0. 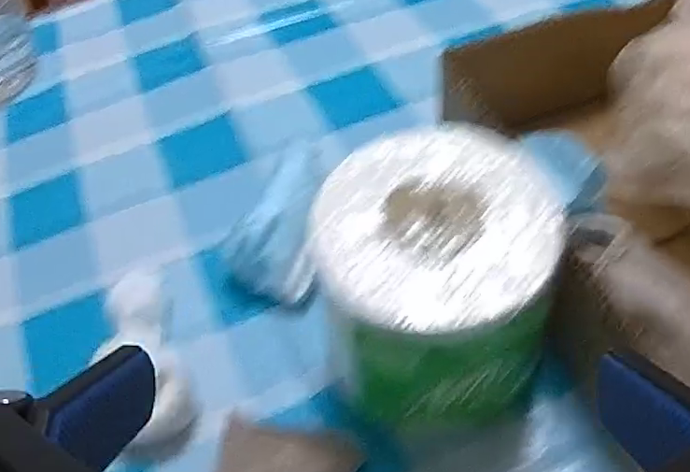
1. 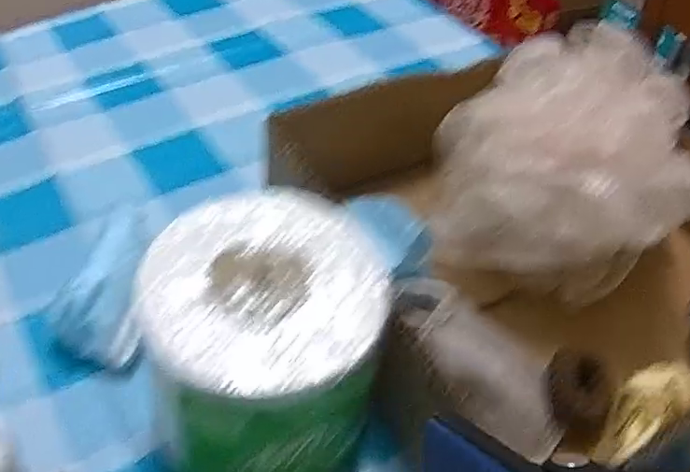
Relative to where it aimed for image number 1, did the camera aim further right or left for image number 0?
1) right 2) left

2)

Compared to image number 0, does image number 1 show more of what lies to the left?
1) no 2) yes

1)

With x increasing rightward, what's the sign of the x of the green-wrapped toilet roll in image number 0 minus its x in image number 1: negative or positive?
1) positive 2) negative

1)

